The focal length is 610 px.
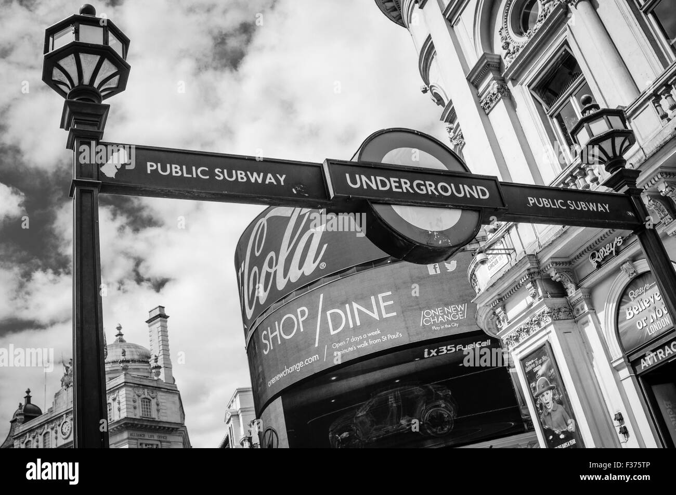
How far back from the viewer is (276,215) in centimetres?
3541

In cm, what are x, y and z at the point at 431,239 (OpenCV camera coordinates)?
(67, -6, 443)

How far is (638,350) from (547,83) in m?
6.62

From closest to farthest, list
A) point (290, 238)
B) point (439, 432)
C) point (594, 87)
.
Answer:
1. point (594, 87)
2. point (439, 432)
3. point (290, 238)

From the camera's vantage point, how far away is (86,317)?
3420mm

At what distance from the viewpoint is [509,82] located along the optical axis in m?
15.4

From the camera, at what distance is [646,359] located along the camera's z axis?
1116 centimetres

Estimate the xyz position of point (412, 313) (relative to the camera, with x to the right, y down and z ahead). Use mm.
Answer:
(3629, 3209, 30000)

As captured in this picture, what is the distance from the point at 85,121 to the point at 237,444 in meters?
67.5

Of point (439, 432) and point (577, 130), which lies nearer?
point (577, 130)

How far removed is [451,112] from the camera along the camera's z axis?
63.2 feet

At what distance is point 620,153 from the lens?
20.4 ft

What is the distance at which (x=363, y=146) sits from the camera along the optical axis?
4.79 metres

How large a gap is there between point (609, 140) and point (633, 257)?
611 centimetres

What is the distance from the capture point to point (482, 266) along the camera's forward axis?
605 inches

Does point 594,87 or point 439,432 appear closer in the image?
point 594,87

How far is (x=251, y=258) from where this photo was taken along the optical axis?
119 ft

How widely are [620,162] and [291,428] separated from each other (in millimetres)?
27546

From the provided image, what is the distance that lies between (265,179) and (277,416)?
97.3 feet

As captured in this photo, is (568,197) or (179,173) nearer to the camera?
(179,173)

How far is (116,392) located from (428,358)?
153 feet

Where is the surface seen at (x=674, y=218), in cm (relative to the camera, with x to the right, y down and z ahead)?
(564, -48, 1027)
